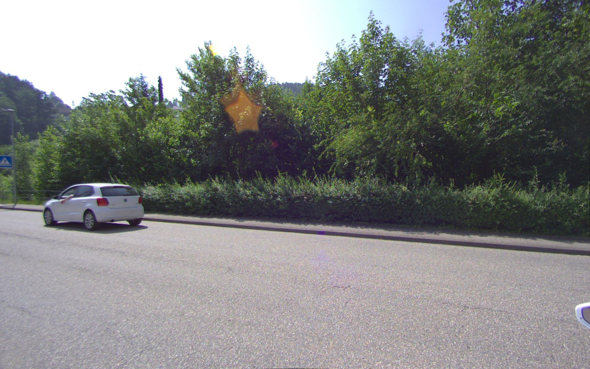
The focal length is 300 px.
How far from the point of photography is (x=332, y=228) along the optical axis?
8724 mm

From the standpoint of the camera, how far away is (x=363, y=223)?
9.37m

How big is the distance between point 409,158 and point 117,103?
57.0 feet

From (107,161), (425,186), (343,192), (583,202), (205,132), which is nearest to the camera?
(583,202)

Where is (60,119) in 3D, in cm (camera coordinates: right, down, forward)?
(-1567, -428, 2000)

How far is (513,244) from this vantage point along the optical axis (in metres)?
6.73

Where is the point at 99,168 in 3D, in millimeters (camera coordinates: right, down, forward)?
(-12237, -1110, 18723)

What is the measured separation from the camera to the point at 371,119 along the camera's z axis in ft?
37.7

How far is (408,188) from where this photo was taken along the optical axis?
958 cm

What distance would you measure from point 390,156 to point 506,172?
3.62 m

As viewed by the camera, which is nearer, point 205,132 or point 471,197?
point 471,197

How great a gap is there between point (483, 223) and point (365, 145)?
4477 mm

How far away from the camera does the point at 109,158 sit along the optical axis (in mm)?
20439

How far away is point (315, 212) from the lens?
34.7 feet

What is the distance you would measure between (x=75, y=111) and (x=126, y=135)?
249 inches

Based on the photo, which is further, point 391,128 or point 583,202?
point 391,128

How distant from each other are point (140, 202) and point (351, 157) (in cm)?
831

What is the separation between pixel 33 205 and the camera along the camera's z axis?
16.5 m

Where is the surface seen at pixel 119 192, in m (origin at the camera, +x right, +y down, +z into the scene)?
(-5.45, 0.19, 9.25)

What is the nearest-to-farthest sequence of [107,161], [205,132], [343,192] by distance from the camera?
[343,192] → [205,132] → [107,161]

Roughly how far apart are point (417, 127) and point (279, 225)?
19.4 feet

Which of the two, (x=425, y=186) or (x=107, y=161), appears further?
(x=107, y=161)

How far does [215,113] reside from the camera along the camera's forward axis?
1392 cm
